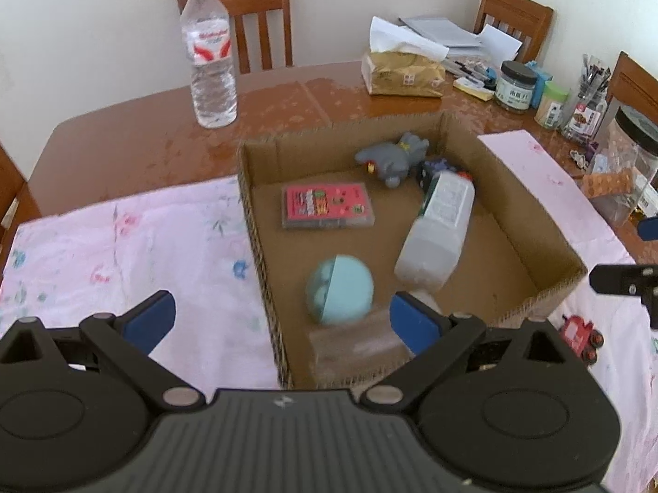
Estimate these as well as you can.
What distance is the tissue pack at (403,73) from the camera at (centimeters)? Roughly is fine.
Approximately 50 centimeters.
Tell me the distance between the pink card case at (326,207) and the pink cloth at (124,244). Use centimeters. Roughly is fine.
Approximately 21 centimeters.
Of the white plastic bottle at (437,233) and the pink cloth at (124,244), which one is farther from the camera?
The pink cloth.
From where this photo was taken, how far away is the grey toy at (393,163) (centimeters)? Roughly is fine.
Approximately 33 centimeters.
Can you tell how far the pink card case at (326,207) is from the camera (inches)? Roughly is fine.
Approximately 13 inches.
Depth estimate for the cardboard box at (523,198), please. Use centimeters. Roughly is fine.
Approximately 26 centimeters.
